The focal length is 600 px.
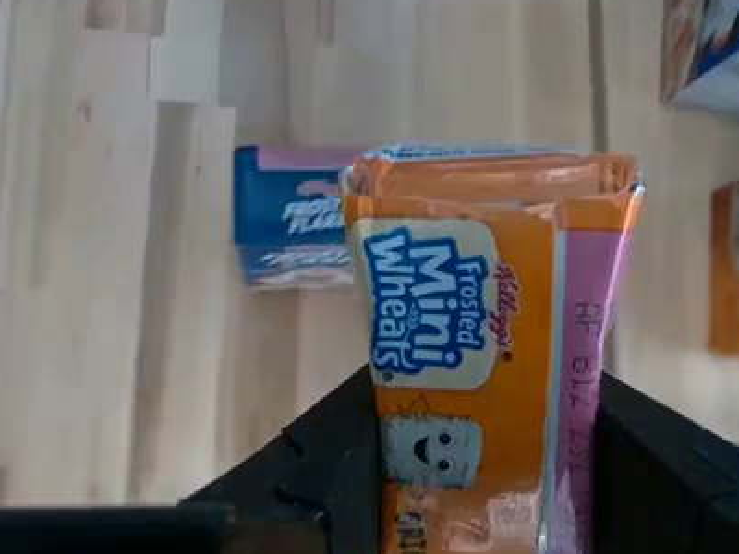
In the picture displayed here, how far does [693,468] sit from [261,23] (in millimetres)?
379

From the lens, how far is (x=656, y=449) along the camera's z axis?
0.066m

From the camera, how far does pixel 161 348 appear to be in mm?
343

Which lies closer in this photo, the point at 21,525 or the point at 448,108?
the point at 21,525

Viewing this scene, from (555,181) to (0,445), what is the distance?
341mm

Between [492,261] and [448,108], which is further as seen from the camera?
[448,108]

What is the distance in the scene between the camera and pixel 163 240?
0.351 m

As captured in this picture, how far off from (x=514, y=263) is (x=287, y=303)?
28.9 cm

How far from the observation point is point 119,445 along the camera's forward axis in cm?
33.2

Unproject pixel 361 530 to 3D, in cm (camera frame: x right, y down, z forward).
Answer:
(-0.1, 3.2, 7.5)

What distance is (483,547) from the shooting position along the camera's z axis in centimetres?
8.5

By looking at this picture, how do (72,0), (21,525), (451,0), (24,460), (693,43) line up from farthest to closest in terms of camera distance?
(451,0) → (72,0) → (24,460) → (693,43) → (21,525)

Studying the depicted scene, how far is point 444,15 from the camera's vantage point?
0.401m

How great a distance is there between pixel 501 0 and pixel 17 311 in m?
0.357

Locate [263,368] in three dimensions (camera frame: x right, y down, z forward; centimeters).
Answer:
(-6.0, 5.2, 34.9)

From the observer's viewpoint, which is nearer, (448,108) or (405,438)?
(405,438)

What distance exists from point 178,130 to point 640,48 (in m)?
0.255

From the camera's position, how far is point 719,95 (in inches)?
9.08

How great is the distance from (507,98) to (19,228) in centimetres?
30.3

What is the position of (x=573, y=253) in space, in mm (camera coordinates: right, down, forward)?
(26, -3, 75)

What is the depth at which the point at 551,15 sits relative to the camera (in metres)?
0.415

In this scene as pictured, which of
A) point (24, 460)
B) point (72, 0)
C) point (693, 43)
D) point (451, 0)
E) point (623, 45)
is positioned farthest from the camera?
point (451, 0)

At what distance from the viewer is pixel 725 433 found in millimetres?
227
